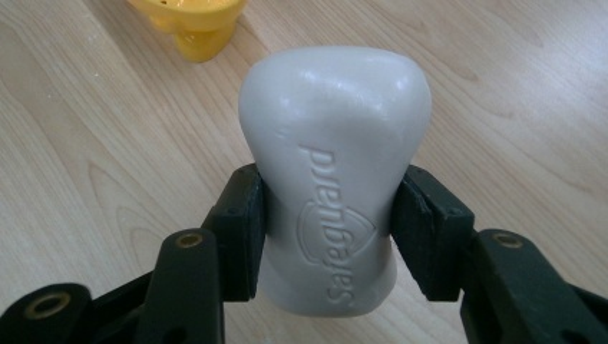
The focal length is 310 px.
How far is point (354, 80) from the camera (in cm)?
7.6
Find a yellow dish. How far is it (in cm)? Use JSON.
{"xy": [200, 20], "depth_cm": 15.4}
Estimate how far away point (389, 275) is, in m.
0.100
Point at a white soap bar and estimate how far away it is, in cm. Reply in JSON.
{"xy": [334, 101], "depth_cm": 7.6}
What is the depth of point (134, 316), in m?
0.062
